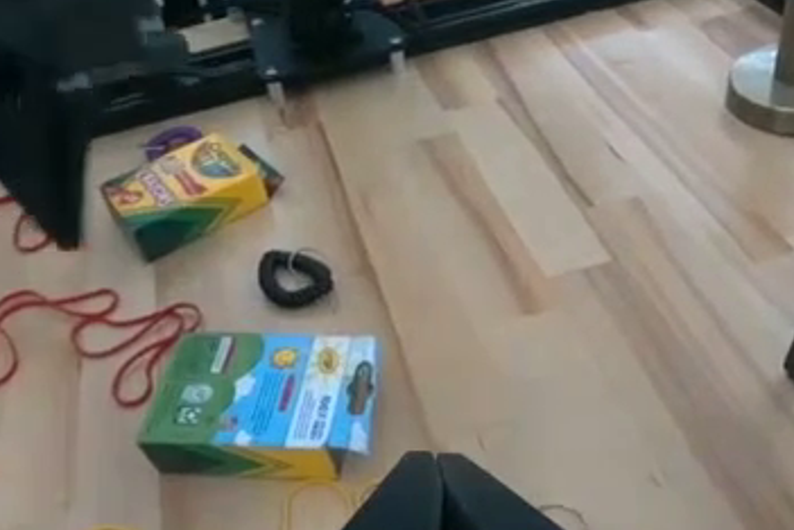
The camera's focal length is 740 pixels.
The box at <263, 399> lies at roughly 361 mm from the camera.
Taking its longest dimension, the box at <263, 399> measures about 112 mm.
